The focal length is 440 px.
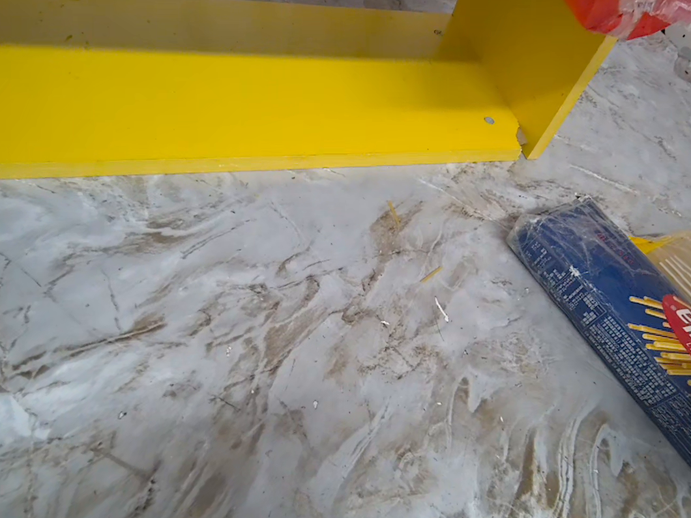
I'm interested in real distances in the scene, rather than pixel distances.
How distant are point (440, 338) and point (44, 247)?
0.837 ft

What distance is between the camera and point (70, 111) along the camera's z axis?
12.72 inches

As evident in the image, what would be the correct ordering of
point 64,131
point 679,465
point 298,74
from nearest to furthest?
point 679,465 < point 64,131 < point 298,74

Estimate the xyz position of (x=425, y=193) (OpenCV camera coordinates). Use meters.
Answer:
(0.064, -0.046, 0.367)

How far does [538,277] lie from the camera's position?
0.328m

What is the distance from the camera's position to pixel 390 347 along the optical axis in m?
0.277

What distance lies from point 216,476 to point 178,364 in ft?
0.209

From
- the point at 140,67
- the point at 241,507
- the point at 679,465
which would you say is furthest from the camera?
the point at 140,67

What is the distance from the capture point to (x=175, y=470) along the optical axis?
21.0 cm

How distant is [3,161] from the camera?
28.7 cm

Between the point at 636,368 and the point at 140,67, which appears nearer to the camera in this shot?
the point at 636,368

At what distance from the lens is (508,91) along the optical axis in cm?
44.1

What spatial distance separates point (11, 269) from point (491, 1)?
454mm

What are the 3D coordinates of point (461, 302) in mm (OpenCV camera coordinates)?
(82, 31, 310)

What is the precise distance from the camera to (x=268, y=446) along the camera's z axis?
0.742 feet

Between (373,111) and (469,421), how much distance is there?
25.3 cm

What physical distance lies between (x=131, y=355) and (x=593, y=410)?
0.290m

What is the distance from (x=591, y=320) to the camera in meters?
0.296

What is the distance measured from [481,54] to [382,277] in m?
0.282

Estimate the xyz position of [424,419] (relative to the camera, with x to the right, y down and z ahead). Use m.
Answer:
(0.047, 0.091, 0.253)

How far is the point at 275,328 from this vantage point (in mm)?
268

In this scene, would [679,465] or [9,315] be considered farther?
[679,465]

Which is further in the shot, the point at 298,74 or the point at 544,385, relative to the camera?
the point at 298,74
